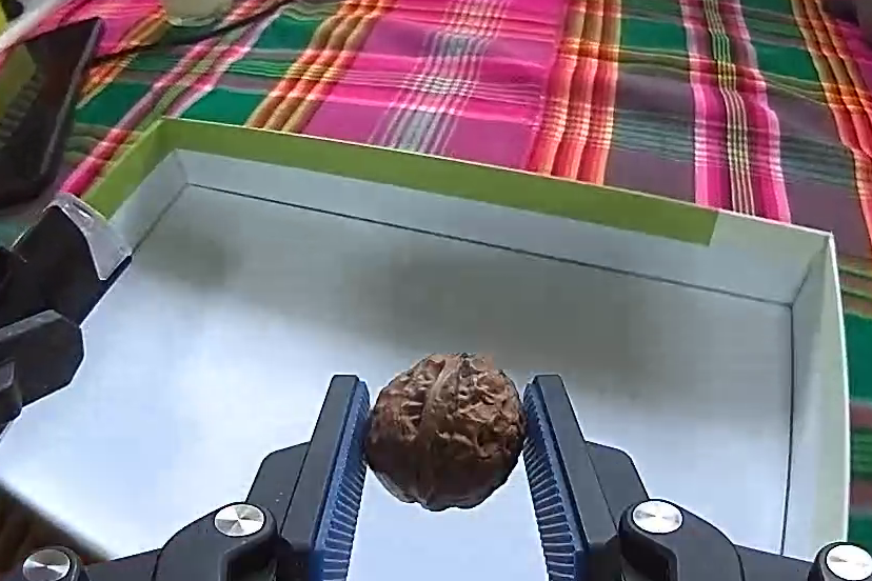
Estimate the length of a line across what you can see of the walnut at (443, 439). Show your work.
Actual size ≈ 2.9 cm
Endpoints: (429, 511), (462, 354)
Apparent size = √((462 − 429)² + (511 − 354)²) = 160 px
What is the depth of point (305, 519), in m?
0.080
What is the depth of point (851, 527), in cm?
14.2
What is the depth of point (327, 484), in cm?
8.8
